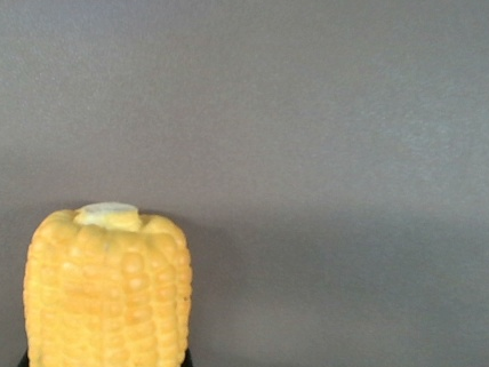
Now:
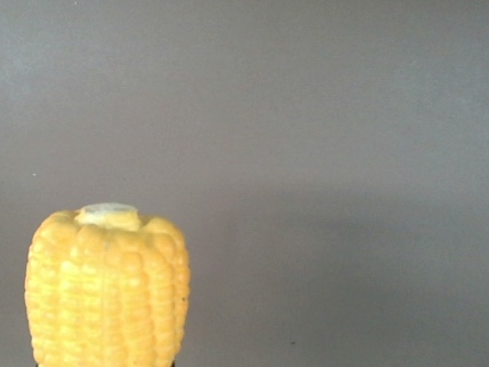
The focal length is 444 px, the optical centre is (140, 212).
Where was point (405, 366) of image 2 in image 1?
out of view
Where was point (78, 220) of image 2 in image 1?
moved
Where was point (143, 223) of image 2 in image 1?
moved
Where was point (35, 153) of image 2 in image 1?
out of view
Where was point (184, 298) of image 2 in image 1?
moved
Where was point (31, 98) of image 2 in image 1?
out of view
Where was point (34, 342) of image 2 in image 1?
moved
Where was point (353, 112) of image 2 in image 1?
[207, 23]
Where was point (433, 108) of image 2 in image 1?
[391, 19]
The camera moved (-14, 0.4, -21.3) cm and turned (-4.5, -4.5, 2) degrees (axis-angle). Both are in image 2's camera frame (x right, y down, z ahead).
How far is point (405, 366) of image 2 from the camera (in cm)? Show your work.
Match in image 1: out of view, so can't triangulate
Estimated depth ≈ 39.2 cm
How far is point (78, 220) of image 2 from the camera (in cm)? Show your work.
Match in image 1: it moved, so can't triangulate
Estimated depth ≈ 13.2 cm
